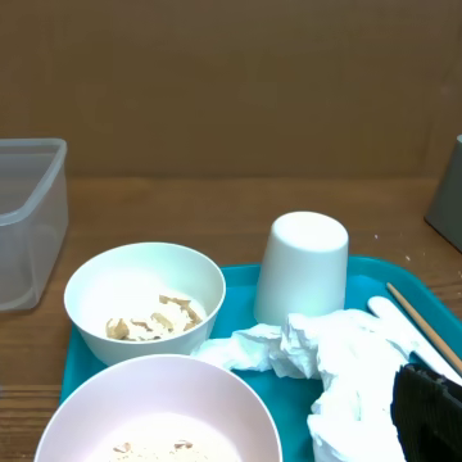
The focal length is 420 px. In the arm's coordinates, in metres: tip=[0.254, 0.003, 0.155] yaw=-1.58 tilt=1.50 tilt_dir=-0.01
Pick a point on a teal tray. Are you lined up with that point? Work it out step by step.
Teal tray: pixel (288, 395)
Where the gripper would land if it went straight down: below the image
Gap right in the image ≈ 0.066 m
Gap up in the image ≈ 0.125 m
Image right, in the arm's axes = (cos(yaw), sin(yaw)) = (cos(-1.58), sin(-1.58)) = (-0.009, -1.000)
Image up, in the arm's axes = (-sin(yaw), cos(yaw)) = (1.000, -0.009)
Move = gap right × image right + gap up × image up = 0.066 × (-0.009, -1.000) + 0.125 × (1.000, -0.009) = (0.124, -0.067) m
New position = tip + move = (0.254, 0.003) + (0.124, -0.067) = (0.378, -0.064) m
Length of the move = √(0.124² + (-0.067)²) = 0.141 m
Lined up (within 0.02 m)? 0.141 ≥ 0.02, so no
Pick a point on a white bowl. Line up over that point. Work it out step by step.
White bowl: pixel (167, 397)
Where the gripper would land if it went straight down: below the image
Gap right in the image ≈ -0.015 m
Gap up in the image ≈ 0.103 m
Image right, in the arm's axes = (cos(yaw), sin(yaw)) = (cos(-1.58), sin(-1.58)) = (-0.009, -1.000)
Image up, in the arm's axes = (-sin(yaw), cos(yaw)) = (1.000, -0.009)
Move = gap right × image right + gap up × image up = -0.015 × (-0.009, -1.000) + 0.103 × (1.000, -0.009) = (0.103, 0.014) m
New position = tip + move = (0.254, 0.003) + (0.103, 0.014) = (0.357, 0.017) m
Length of the move = √(0.103² + 0.014²) = 0.104 m
Lined up before moving (within 0.02 m)? 0.104 ≥ 0.02, so no
